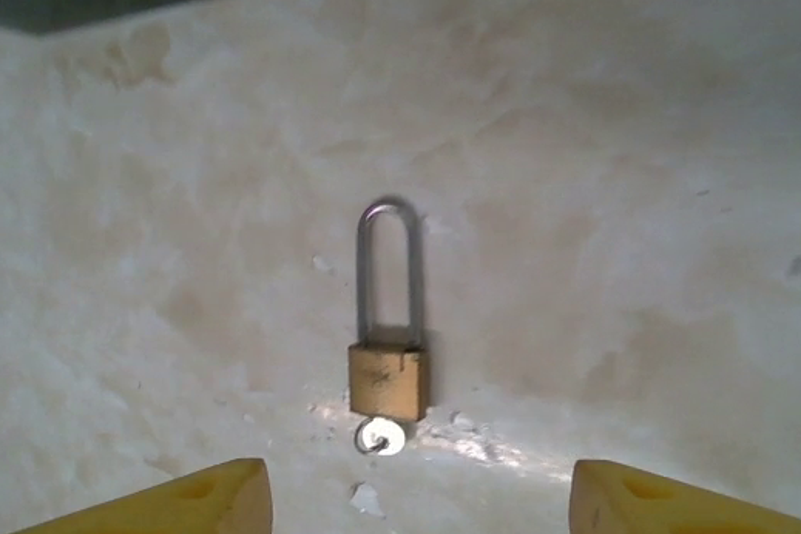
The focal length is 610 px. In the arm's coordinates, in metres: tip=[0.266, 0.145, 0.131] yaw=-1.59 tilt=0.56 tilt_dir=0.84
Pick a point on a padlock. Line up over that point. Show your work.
Padlock: at (388, 371)
Spot straight below the gripper: (576, 335)
Gap right in the image ~ -0.065 m
Gap up in the image ~ -0.016 m
Image right, in the arm's axes = (cos(yaw), sin(yaw)) = (cos(-1.59), sin(-1.59)) = (-0.019, -1.000)
Image up, in the arm's axes = (-sin(yaw), cos(yaw)) = (1.000, -0.019)
Move = gap right * image right + gap up * image up = -0.065 * (-0.019, -1.000) + (-0.016) * (1.000, -0.019) = (-0.015, 0.065) m
Goal = tip + move = (0.266, 0.145) + (-0.015, 0.065) = (0.251, 0.210) m
Distance to move = sqrt((-0.015)**2 + 0.065**2) = 0.067 m
Lined up already (within 0.02 m)? 0.067 >= 0.02, so no
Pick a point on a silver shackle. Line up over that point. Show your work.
Silver shackle: at (391, 204)
Spot straight below the gripper: (576, 335)
Gap right in the image ~ -0.068 m
Gap up in the image ~ 0.045 m
Image right, in the arm's axes = (cos(yaw), sin(yaw)) = (cos(-1.59), sin(-1.59)) = (-0.019, -1.000)
Image up, in the arm's axes = (-sin(yaw), cos(yaw)) = (1.000, -0.019)
Move = gap right * image right + gap up * image up = -0.068 * (-0.019, -1.000) + 0.045 * (1.000, -0.019) = (0.046, 0.067) m
Goal = tip + move = (0.266, 0.145) + (0.046, 0.067) = (0.312, 0.212) m
Distance to move = sqrt(0.046**2 + 0.067**2) = 0.081 m
Lined up already (within 0.02 m)? 0.081 >= 0.02, so no
